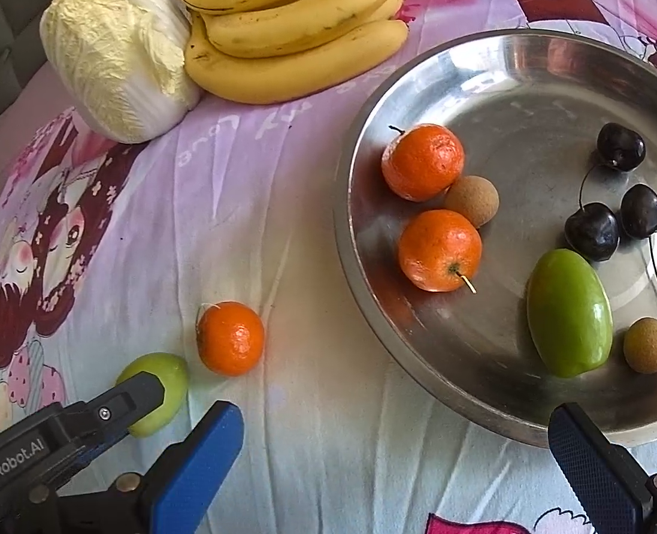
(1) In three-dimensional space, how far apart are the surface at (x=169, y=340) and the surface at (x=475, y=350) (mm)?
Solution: 176
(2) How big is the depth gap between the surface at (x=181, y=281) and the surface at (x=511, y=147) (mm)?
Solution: 40
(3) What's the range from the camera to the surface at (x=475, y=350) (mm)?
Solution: 153
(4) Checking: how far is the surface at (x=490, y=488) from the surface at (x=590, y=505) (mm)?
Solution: 73
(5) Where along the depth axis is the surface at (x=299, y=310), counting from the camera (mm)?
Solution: 188
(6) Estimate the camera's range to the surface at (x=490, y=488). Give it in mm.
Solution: 124
